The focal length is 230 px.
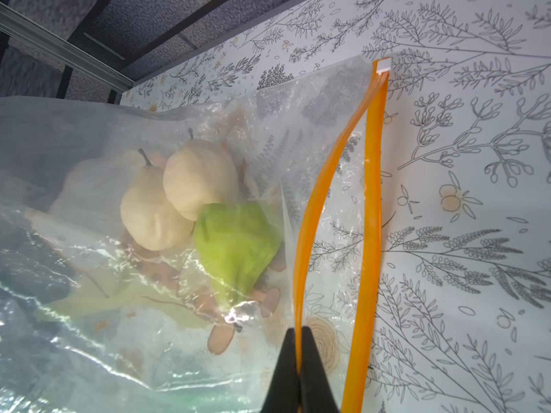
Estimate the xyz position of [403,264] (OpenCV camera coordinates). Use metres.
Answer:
(0.090, 0.038, 0.155)

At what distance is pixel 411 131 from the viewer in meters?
0.169

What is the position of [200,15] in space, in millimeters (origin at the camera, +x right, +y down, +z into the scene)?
(-122, -297, 399)

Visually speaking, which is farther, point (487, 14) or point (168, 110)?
point (168, 110)

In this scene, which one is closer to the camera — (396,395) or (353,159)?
(396,395)

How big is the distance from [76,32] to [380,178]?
675 mm

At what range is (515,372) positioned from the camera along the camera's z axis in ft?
0.367

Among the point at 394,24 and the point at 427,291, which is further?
the point at 394,24

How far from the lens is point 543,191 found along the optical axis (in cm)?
11.8

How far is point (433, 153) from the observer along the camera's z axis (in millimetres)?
157

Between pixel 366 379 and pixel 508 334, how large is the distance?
0.292 ft

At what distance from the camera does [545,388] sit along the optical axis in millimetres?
104

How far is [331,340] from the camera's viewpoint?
0.574ft

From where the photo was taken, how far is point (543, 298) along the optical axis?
0.110 m

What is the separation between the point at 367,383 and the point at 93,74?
2.565 feet

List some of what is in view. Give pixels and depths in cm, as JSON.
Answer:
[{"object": "orange zip strip", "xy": [372, 200], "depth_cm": 16.9}]

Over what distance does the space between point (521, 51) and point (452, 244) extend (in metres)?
0.124

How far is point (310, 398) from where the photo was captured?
61mm
